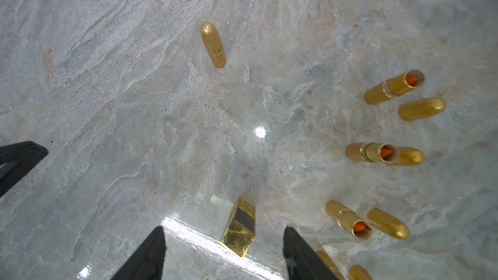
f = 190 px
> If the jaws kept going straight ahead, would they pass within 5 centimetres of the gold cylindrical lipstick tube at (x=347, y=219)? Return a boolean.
false
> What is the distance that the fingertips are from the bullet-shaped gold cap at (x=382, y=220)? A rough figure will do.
19 centimetres
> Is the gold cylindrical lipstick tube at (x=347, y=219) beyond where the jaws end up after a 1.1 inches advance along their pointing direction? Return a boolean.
true
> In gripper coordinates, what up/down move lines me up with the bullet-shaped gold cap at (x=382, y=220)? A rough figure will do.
down by 7 centimetres
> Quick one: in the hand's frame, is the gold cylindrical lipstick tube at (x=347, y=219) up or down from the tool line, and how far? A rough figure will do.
down by 6 centimetres
